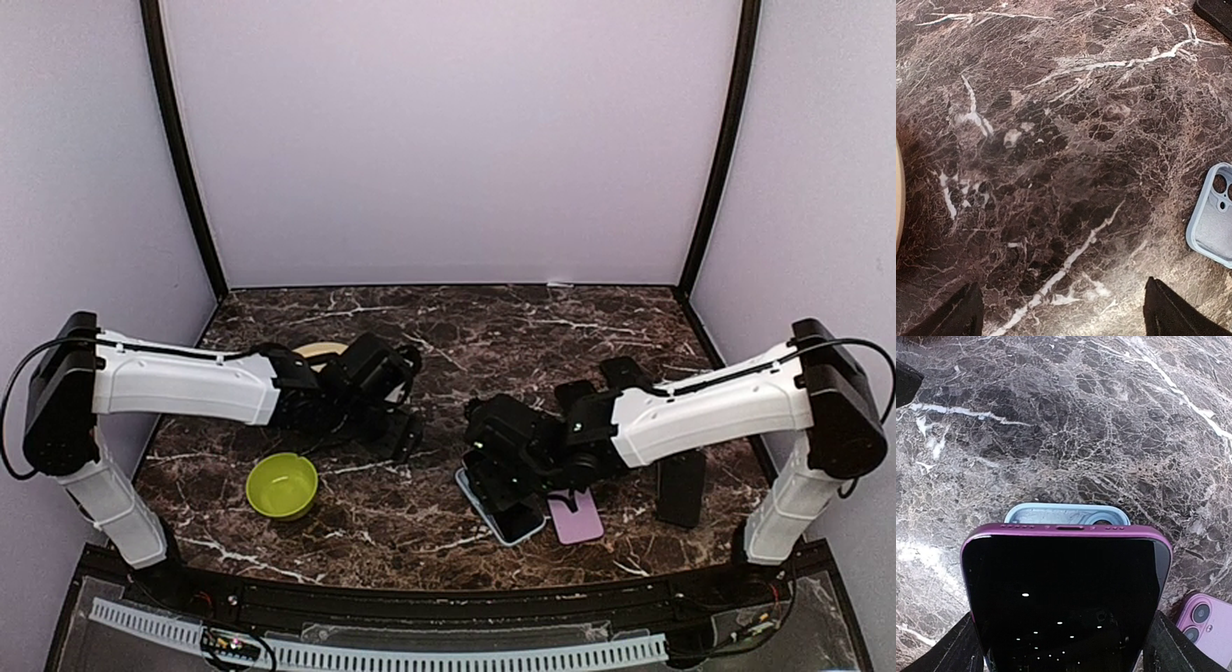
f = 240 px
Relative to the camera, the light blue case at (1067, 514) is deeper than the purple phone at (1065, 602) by 0.070 m.
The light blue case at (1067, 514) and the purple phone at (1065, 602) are 0.075 m apart.
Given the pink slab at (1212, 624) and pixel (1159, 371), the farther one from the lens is pixel (1159, 371).
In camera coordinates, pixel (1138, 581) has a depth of 0.075 m.
